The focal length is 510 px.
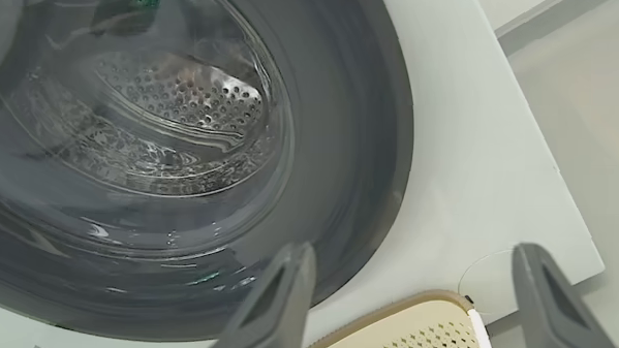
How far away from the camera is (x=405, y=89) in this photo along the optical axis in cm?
37.6

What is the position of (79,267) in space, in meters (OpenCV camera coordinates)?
(-0.220, 0.092, 0.519)

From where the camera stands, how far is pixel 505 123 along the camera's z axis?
0.43 meters

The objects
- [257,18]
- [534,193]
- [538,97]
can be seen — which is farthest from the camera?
[538,97]

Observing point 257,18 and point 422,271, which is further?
point 422,271

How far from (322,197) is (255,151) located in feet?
0.29

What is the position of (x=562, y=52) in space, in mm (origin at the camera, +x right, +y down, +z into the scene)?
(491, -242, 973)

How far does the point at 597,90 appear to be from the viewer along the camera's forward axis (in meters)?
0.82

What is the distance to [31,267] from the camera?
1.674 feet

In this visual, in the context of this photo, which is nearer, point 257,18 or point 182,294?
point 257,18

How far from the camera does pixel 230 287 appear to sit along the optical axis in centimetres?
49.7

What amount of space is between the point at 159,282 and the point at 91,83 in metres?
0.19

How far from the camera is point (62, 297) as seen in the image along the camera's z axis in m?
0.52

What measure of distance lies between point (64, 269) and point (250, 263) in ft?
0.58

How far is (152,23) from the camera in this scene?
443 mm

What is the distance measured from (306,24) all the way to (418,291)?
30.7 cm

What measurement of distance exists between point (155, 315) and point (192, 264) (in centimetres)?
6.6

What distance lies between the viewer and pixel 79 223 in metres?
0.53

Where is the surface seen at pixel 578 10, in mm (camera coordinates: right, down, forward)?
(562, -347, 1053)

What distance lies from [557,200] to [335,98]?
250mm

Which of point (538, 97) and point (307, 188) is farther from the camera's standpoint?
point (538, 97)

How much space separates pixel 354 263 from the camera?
0.47m

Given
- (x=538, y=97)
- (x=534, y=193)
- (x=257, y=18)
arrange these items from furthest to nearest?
(x=538, y=97)
(x=534, y=193)
(x=257, y=18)
